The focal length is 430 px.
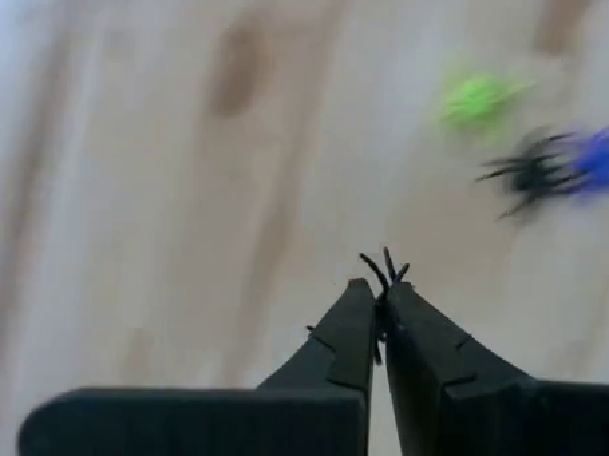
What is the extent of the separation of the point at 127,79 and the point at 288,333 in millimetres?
116

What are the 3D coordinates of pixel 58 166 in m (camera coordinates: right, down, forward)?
(-0.098, -0.025, 0.180)

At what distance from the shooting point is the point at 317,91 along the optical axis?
0.161 m

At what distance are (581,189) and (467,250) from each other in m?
0.046

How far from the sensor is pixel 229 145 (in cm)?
16.8

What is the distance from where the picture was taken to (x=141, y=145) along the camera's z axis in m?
0.174

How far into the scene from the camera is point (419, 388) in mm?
68

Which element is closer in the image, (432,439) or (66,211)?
(432,439)

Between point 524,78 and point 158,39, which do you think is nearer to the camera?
point 524,78

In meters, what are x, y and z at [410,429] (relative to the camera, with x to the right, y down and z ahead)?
(0.018, 0.035, 0.074)

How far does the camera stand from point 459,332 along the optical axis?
0.253 ft

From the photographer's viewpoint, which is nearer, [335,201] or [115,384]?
[335,201]

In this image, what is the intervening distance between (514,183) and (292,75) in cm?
9.1

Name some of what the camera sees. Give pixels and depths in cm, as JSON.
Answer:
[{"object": "purple spider", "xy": [604, 161], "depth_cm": 14.5}, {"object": "yellow-green", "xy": [482, 98], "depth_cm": 15.1}]

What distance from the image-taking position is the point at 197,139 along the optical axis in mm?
170

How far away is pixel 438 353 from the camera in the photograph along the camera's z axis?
67 millimetres

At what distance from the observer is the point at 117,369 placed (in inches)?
7.19

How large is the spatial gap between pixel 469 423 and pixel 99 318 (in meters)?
0.168
